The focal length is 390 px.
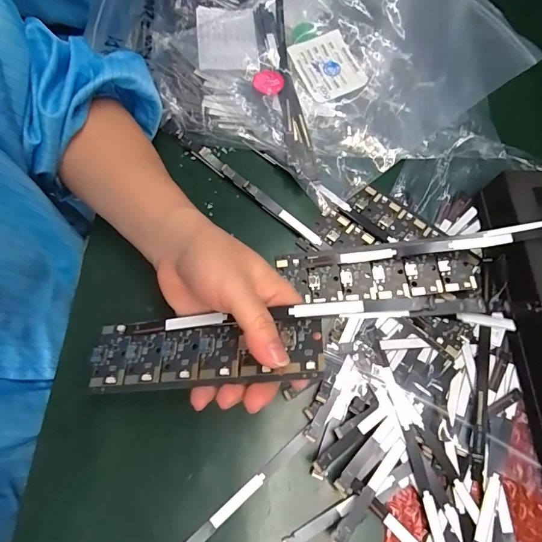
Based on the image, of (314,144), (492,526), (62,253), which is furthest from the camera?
(314,144)

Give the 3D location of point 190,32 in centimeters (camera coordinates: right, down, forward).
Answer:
(-6.9, -20.4, 33.3)

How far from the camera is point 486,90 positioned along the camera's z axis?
336 mm

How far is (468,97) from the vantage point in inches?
13.15

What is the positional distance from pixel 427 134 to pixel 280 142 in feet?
0.385

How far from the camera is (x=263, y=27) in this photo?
1.109 ft

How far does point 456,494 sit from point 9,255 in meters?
0.301

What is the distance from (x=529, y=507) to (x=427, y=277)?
14.8 centimetres

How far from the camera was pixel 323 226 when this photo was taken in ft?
0.952

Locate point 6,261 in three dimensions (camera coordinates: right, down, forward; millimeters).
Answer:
(-160, -6, 236)

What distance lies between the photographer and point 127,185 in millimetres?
239

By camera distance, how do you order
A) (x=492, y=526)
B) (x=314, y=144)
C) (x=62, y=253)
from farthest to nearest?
(x=314, y=144)
(x=62, y=253)
(x=492, y=526)

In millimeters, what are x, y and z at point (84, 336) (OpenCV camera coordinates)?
(-119, 42, 248)

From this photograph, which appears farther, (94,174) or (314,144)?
(314,144)

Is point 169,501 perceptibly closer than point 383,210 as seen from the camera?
Yes

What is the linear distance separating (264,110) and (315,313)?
7.37 inches

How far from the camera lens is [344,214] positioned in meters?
0.292

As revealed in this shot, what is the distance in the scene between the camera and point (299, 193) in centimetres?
30.7

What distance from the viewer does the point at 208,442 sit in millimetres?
238

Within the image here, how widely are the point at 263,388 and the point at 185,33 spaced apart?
30.5 cm

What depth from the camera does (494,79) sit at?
0.336 m

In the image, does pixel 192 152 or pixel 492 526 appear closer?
pixel 492 526

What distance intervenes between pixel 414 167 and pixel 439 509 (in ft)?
0.768
